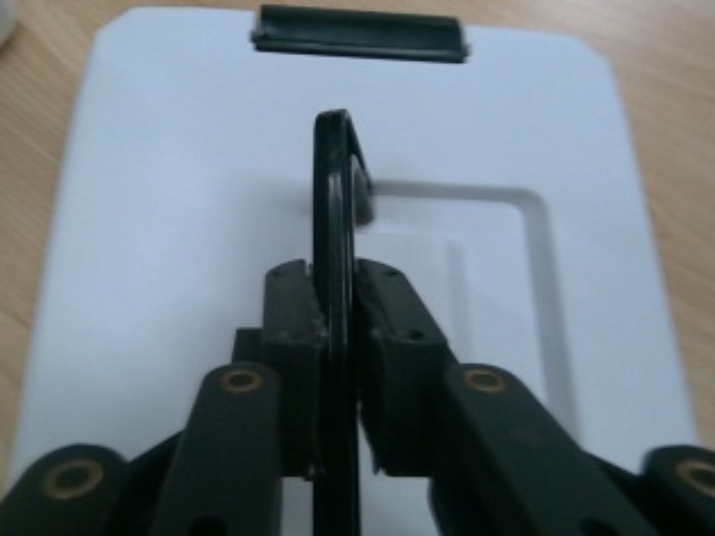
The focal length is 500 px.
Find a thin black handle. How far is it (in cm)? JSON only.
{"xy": [332, 171], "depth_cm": 10.0}
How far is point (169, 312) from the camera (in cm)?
15.6
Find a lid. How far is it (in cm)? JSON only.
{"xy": [182, 228], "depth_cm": 16.5}
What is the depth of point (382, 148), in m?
0.173
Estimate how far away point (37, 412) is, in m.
0.143
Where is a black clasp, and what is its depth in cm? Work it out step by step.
Position in the image: (359, 32)
Edge pixels: (255, 27), (463, 40)
Apparent size = √((463 − 255)² + (40 − 27)²) = 208 px
Real size ≈ 4.6 cm
Distance from the camera = focal length × real size ÷ apparent size = 500 × 4.6 ÷ 208 = 11.1 cm
